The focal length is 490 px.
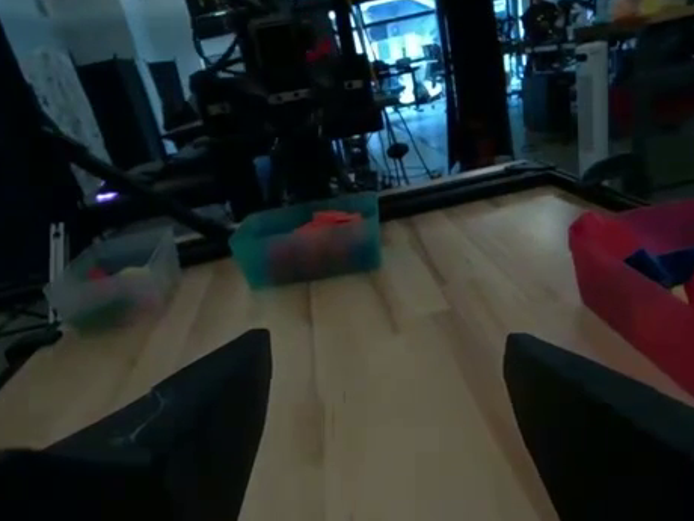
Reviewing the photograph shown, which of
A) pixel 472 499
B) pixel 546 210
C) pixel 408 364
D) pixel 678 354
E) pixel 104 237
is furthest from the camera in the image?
pixel 104 237

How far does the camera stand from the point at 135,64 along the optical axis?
567.8 centimetres

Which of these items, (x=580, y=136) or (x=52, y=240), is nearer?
(x=52, y=240)

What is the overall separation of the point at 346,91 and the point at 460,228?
9.66 inches

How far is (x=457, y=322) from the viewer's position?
446 mm

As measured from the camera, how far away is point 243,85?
50.0cm

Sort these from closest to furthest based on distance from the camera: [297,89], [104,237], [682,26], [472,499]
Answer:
[472,499] → [297,89] → [104,237] → [682,26]

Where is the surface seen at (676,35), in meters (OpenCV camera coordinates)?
(1.803, -1.230, 2.672)

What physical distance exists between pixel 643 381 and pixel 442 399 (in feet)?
0.442

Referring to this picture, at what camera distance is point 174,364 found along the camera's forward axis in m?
0.480

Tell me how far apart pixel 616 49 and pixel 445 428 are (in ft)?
10.364

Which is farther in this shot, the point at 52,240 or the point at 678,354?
the point at 52,240

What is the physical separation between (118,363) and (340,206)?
0.340 m

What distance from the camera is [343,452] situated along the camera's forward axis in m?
0.323

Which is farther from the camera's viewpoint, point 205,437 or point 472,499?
point 472,499

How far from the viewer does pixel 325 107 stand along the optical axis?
0.523 meters

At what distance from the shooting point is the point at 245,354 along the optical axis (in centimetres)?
9.1

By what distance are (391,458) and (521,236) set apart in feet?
1.230

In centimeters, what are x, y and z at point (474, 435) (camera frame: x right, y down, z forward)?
(8.2, 11.3, 31.4)

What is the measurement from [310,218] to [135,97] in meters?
5.700

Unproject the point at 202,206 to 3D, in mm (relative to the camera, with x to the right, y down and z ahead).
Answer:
(-320, -121, 1093)

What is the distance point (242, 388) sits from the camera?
85mm

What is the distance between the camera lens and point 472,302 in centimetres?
47.2
